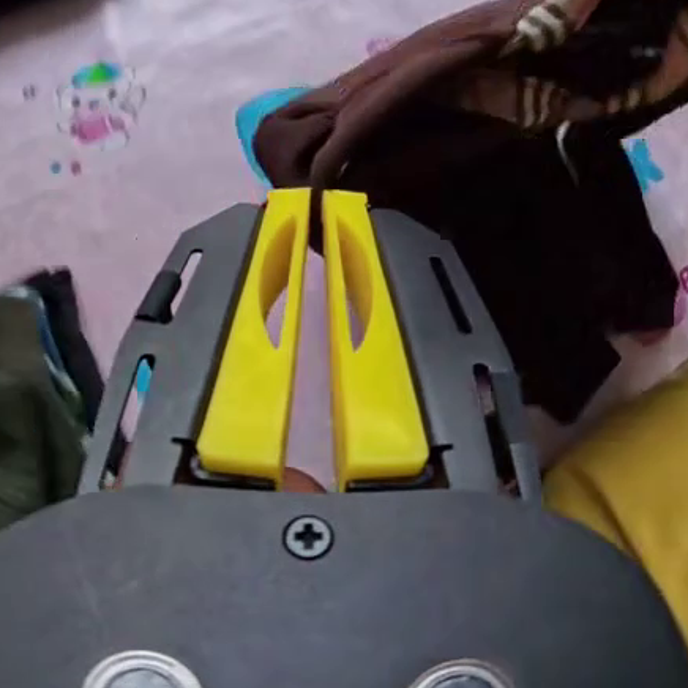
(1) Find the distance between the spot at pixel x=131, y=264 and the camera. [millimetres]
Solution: It's 479mm away.
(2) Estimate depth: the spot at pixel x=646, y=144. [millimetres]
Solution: It's about 603mm away.
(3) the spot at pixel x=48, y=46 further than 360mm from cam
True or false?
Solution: True.
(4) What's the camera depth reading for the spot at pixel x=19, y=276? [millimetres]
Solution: About 455mm from the camera.
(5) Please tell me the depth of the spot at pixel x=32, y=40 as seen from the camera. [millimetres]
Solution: Roughly 448mm from the viewpoint.
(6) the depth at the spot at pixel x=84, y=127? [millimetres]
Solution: About 466mm.
